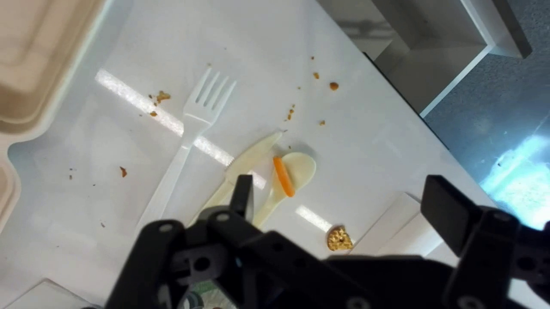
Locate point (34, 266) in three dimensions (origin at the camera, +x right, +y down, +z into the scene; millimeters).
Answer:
(-217, 99, 282)

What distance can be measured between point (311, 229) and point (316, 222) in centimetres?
1.1

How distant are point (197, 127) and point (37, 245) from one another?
0.176 m

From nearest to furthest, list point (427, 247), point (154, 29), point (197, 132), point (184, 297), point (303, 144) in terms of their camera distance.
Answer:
point (184, 297), point (154, 29), point (197, 132), point (303, 144), point (427, 247)

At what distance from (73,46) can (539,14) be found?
1.530 meters

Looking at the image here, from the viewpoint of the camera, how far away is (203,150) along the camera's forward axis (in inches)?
10.60

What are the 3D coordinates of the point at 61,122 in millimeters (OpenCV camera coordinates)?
(-161, -25, 235)

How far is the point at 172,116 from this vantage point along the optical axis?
9.86 inches

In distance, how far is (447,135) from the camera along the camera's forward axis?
135.0cm

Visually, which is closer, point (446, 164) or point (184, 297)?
point (184, 297)

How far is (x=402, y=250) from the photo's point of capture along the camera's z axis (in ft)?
1.193

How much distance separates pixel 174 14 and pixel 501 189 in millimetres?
1804

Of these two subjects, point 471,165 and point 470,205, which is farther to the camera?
point 471,165

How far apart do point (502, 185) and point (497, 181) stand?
0.042 metres

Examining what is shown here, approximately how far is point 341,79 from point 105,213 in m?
0.234

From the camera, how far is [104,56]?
8.74 inches

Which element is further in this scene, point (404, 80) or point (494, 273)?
point (404, 80)

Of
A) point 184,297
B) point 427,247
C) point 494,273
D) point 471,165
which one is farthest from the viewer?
point 471,165

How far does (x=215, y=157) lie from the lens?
274mm

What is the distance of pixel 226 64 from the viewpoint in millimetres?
242

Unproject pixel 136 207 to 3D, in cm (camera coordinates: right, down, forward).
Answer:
(-12.4, 4.6, 27.8)

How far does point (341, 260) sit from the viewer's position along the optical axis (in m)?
0.096

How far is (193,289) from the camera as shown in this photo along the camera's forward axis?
0.985 feet
